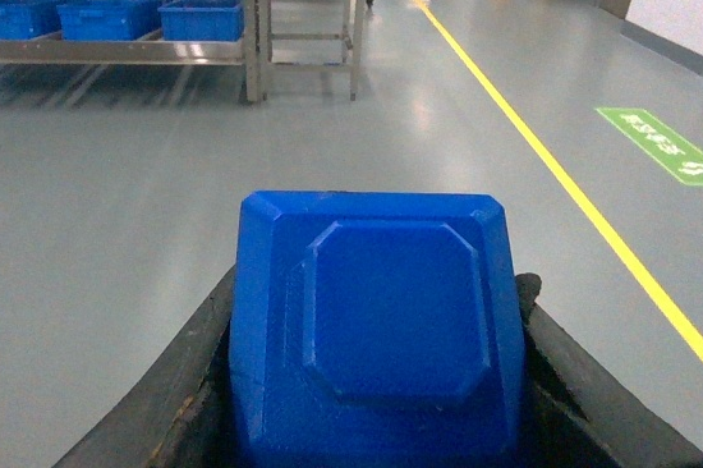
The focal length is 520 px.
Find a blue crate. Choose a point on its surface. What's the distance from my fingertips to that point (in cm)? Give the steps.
Where the fingertips would meet: at (369, 291), depth ≈ 10.0 cm
Blue crate: at (207, 17), depth ≈ 228.0 cm
Ahead = object depth − fingertip depth = 228.0 − 10.0 = 218.0 cm
Right of the fingertips ≈ -52.4 cm
Down from the fingertips ≈ -71.5 cm
Distance = √(ahead² + right² + down²) = √(218.0² + (-52.4)² + (-71.5)²) = 235.3 cm
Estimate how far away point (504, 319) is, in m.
0.07
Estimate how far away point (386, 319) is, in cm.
6.8
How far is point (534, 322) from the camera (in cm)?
7.8
